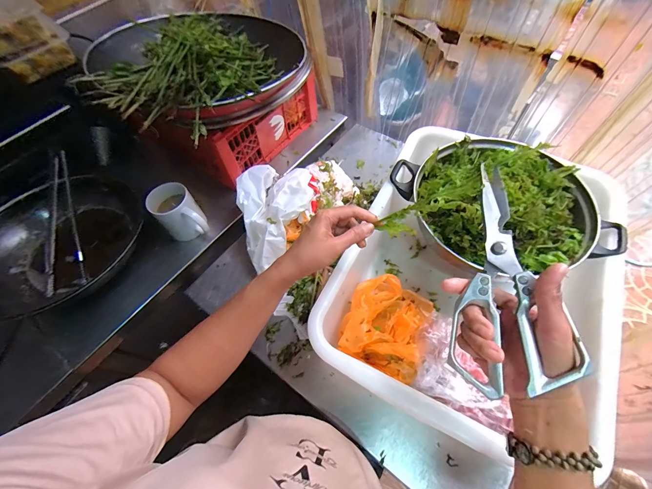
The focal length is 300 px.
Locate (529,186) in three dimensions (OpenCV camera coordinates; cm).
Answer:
(28.4, -8.1, 41.9)

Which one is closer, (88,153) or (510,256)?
(510,256)

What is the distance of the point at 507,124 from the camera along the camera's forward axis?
21.84 inches

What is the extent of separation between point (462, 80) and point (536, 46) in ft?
0.40

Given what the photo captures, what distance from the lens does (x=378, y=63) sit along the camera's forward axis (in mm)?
617

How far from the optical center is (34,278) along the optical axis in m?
0.56

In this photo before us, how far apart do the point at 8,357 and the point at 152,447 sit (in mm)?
461

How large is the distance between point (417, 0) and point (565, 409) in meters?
0.56

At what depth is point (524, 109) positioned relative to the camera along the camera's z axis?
51.7 cm

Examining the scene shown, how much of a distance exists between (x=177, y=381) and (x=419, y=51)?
25.30 inches

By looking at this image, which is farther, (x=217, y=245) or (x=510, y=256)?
(x=217, y=245)

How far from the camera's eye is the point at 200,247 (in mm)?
615

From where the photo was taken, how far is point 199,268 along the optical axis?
0.63 metres

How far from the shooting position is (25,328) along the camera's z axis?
0.53 meters

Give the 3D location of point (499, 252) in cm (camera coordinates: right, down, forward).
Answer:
(16.4, 0.8, 28.5)

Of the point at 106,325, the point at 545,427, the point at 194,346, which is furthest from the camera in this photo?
the point at 106,325

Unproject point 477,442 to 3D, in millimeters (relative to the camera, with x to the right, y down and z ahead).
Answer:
(167, 219, 333)

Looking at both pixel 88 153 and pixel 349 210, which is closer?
pixel 349 210

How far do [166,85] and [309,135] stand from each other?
0.40 metres

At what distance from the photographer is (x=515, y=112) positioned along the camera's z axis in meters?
0.53

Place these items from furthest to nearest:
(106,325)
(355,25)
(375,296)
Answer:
(355,25)
(106,325)
(375,296)

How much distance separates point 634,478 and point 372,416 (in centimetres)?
120.5

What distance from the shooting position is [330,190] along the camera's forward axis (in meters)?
0.65
